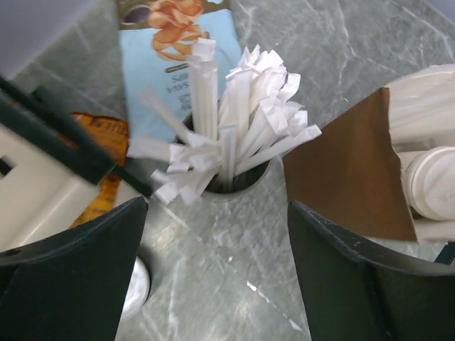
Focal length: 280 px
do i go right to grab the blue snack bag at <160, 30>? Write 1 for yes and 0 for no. 0
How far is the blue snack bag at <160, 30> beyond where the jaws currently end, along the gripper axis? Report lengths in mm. About 370mm
